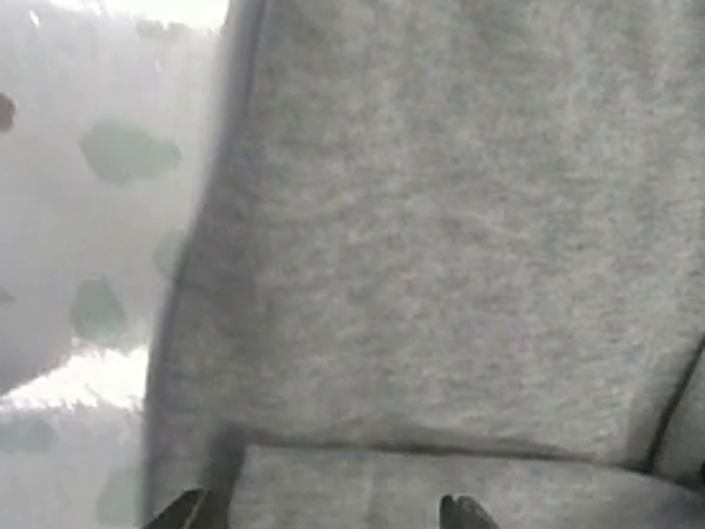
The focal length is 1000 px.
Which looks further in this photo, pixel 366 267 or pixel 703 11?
pixel 703 11

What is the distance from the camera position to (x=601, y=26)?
0.201m

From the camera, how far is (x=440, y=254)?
0.656 ft

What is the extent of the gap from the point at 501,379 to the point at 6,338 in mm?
102

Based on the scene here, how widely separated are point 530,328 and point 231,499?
0.242 ft

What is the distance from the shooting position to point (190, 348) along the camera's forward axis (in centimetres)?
18.3

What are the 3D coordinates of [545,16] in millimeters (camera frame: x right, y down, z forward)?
(37, -47, 194)

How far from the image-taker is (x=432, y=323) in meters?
0.203

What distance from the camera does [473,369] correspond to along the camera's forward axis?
210 mm

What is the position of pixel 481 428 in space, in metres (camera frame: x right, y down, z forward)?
(0.028, 0.036, 0.215)

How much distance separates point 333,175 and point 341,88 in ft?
0.050

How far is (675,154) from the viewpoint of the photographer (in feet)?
0.722

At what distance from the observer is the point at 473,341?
0.208 metres

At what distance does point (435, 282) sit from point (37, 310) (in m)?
0.077

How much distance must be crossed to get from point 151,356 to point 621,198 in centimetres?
10.6

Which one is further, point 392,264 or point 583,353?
point 583,353

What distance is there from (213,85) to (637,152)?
9.4cm

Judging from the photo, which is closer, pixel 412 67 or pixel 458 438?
pixel 412 67

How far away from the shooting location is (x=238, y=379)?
0.185 metres

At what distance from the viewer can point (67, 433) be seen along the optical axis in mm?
177

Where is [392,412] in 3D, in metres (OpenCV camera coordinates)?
(0.008, 0.031, 0.203)
